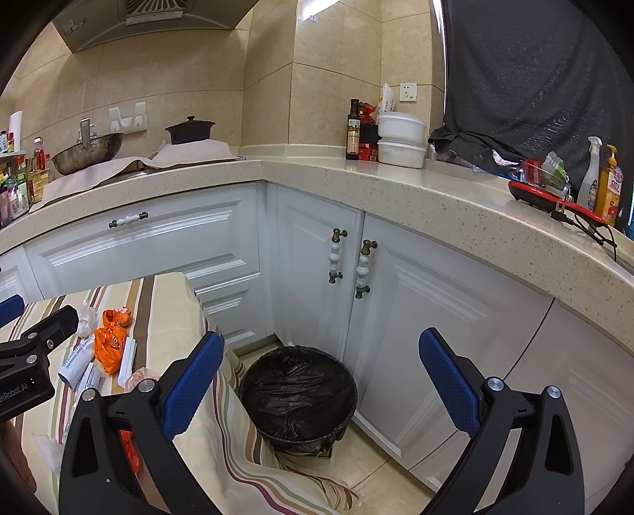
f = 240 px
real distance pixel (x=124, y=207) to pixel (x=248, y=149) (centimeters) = 67
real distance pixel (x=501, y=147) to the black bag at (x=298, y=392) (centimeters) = 98
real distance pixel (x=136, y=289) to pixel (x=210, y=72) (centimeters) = 107
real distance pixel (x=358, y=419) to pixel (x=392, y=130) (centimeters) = 92
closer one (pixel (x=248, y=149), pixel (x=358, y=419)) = pixel (x=358, y=419)
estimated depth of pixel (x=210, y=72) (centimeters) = 80
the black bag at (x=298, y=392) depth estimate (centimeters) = 56
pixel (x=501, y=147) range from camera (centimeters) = 57
